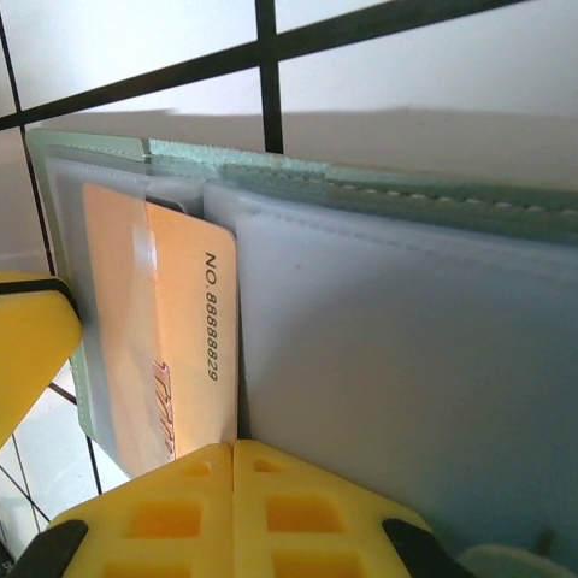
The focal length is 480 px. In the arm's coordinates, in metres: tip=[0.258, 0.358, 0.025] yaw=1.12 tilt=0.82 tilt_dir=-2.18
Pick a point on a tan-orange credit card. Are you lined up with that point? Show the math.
Tan-orange credit card: pixel (167, 304)
Going straight down, the gripper lands at: (273, 442)
Offset right in the picture ≈ -0.018 m
Offset up in the picture ≈ 0.029 m
Picture right, in the arm's axes = (cos(yaw), sin(yaw)) = (cos(1.12), sin(1.12)) = (0.436, 0.900)
Picture up, in the arm's axes = (-sin(yaw), cos(yaw)) = (-0.900, 0.436)
Move = offset right * picture right + offset up * picture up = -0.018 * (0.436, 0.900) + 0.029 * (-0.900, 0.436) = (-0.034, -0.004) m
Target = tip + move = (0.258, 0.358) + (-0.034, -0.004) = (0.224, 0.354) m
Distance to move = sqrt((-0.034)^2 + (-0.004)^2) = 0.034 m
Lined up (within 0.02 m)? 0.034 >= 0.02, so no
